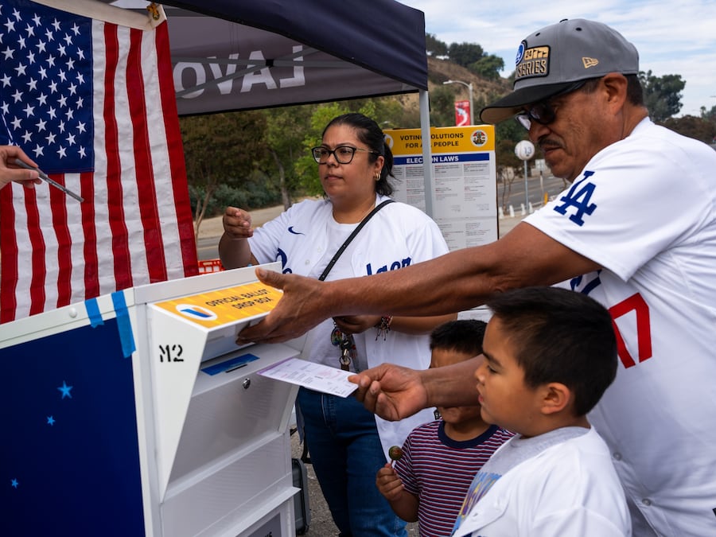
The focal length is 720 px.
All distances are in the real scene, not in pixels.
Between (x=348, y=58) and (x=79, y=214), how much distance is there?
1373 millimetres

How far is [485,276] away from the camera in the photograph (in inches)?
69.5

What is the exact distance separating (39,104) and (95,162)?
0.34m

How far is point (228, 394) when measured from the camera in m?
1.72

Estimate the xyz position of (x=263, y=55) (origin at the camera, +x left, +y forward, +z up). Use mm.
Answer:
(657, 4964, 1486)

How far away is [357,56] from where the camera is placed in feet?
10.9

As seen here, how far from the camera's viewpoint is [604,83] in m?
1.80

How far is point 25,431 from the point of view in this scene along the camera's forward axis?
5.22 feet

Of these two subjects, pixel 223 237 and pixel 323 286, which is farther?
pixel 223 237

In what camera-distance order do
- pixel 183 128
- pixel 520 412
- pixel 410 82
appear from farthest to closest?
1. pixel 183 128
2. pixel 410 82
3. pixel 520 412

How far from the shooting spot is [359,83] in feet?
17.1

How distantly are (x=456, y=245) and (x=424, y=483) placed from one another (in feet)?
10.2

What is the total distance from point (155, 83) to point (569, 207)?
6.67 feet

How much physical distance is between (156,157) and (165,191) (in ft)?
0.52

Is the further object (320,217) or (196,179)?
(196,179)

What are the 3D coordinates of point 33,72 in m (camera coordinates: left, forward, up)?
(1.23, 2.64, 0.74)

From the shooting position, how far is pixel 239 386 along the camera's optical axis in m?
1.76

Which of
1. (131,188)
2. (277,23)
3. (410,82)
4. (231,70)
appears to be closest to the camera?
(277,23)

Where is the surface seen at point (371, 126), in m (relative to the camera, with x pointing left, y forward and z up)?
(-0.06, 3.22, 0.63)

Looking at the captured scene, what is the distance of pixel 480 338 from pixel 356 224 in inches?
34.2

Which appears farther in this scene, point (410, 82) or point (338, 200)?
point (410, 82)

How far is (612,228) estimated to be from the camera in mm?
1580

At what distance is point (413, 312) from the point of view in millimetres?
1878
